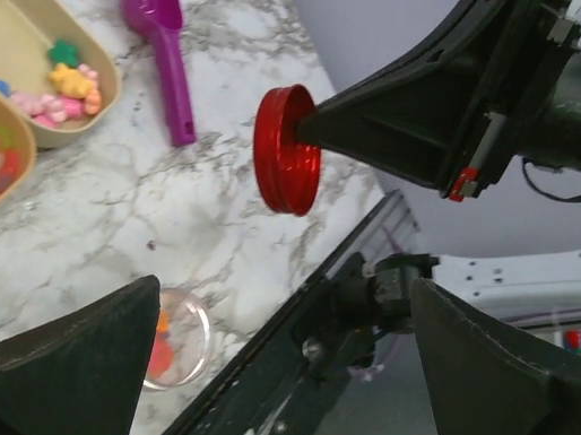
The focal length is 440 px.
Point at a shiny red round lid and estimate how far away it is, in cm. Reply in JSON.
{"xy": [286, 163], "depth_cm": 21.5}
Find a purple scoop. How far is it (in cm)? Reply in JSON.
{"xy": [150, 2], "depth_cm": 44.0}
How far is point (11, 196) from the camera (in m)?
0.331
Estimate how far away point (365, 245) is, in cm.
69.1
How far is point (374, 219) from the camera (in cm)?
73.2
